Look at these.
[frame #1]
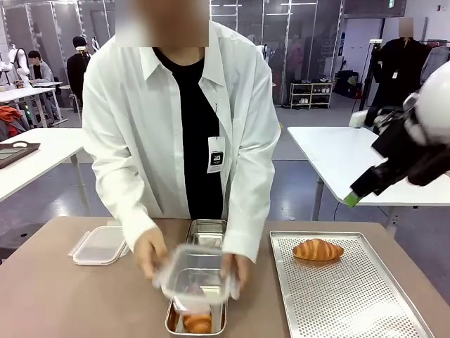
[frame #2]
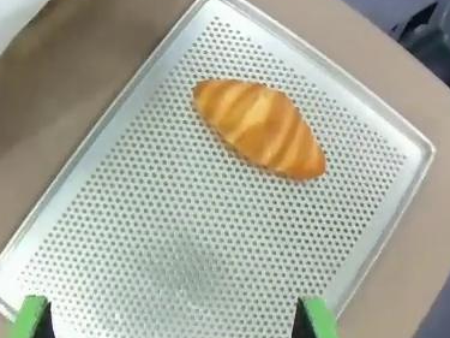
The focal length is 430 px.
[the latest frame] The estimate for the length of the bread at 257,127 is 133 millimeters.
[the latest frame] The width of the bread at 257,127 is 73 millimeters.
